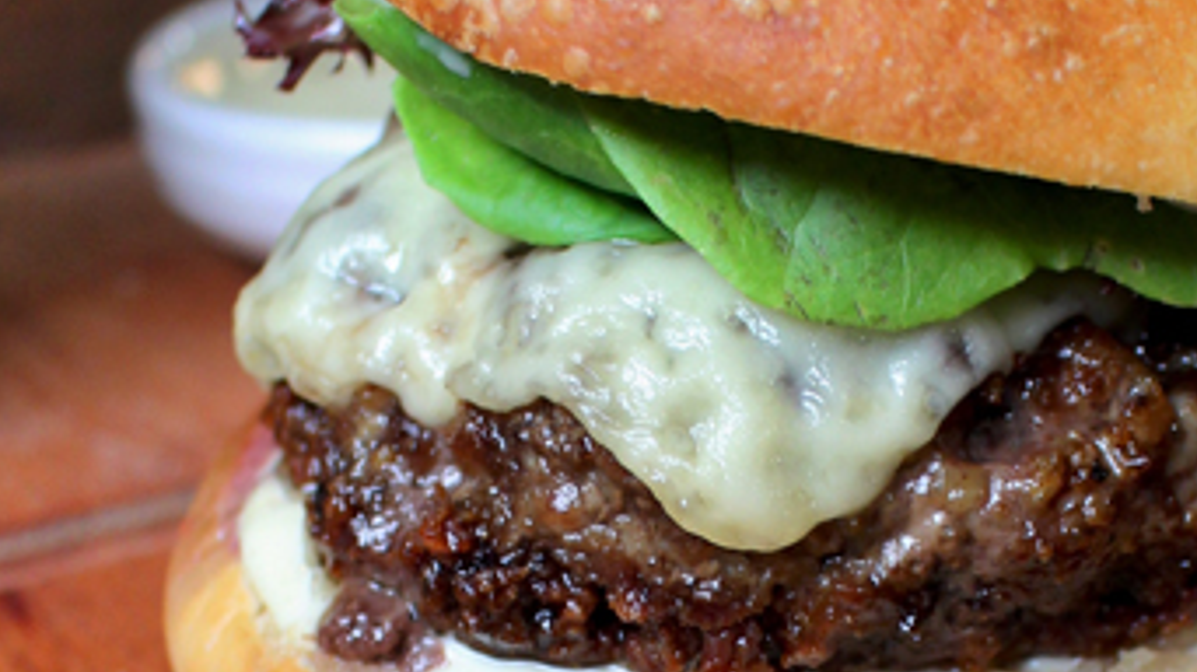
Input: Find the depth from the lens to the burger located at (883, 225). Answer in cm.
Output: 28.8 cm
